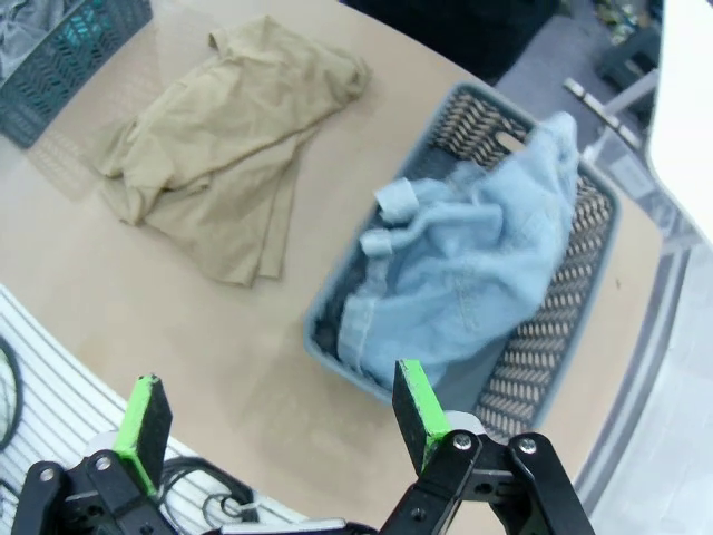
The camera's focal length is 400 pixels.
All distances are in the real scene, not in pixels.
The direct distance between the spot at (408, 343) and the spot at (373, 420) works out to 117 millimeters.
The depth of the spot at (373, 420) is 423 millimeters.
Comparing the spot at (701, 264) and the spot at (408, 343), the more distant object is the spot at (701, 264).
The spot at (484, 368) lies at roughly 444 millimeters from the camera.
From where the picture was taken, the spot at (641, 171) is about 1496 millimeters away.
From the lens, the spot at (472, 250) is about 318 millimeters away.
